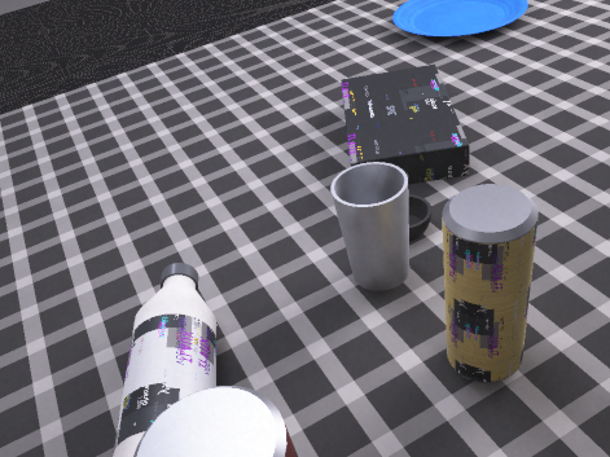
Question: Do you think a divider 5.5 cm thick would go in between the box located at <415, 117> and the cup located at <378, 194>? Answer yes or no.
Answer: Yes.

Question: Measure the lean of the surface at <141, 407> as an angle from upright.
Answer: 80°.

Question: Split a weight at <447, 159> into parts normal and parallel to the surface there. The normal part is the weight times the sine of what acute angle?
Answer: 0°.

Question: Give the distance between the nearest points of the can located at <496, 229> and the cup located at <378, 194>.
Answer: 6.8 cm.

